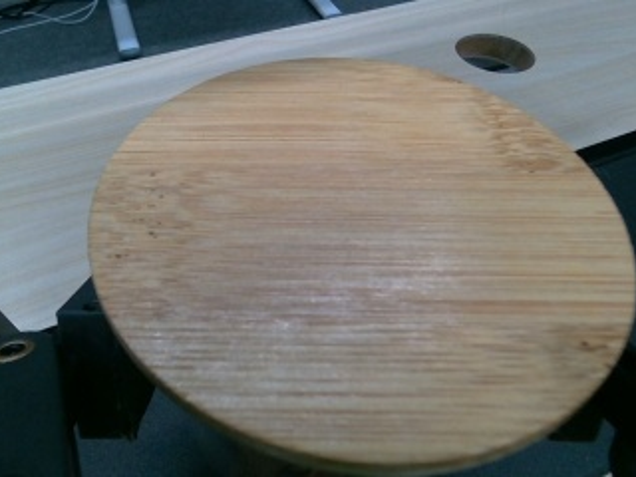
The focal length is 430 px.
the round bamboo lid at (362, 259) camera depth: 48 millimetres
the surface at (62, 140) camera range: 216 millimetres
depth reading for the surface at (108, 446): 109 millimetres
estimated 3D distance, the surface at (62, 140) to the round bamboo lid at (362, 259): 224 millimetres
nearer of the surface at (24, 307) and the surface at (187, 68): the surface at (24, 307)
